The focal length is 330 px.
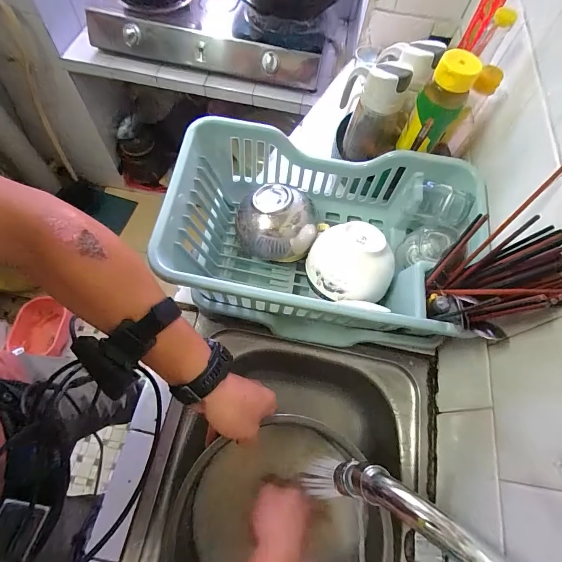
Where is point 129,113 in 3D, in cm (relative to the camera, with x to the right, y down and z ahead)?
(-63.8, -70.5, 138.2)

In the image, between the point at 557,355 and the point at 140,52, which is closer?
the point at 557,355

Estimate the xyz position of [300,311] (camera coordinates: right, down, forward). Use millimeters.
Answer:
(30, 47, 497)

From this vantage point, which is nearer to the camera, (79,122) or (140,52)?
(140,52)

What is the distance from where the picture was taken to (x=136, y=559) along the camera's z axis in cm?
41.6

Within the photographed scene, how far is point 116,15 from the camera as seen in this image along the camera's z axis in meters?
0.971

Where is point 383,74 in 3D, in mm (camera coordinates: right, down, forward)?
(145, -291, 464)

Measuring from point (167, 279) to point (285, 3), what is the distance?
0.862 m

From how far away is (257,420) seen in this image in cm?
34.8

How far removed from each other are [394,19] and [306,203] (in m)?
0.602

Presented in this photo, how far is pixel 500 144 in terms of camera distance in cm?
51.8

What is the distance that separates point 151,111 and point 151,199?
372 mm

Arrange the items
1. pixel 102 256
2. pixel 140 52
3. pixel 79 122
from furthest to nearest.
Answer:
pixel 79 122 → pixel 140 52 → pixel 102 256

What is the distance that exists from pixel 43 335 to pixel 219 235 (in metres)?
1.149

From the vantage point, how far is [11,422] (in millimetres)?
389

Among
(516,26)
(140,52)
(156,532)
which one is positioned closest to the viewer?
(156,532)

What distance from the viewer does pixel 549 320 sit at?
337 millimetres

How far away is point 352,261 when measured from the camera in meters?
0.456

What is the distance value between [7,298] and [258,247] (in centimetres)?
134.5

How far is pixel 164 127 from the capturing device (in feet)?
4.588

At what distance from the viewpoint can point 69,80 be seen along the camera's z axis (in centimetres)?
108.8

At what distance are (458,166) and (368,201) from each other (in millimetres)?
150

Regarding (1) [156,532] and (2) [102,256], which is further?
(1) [156,532]
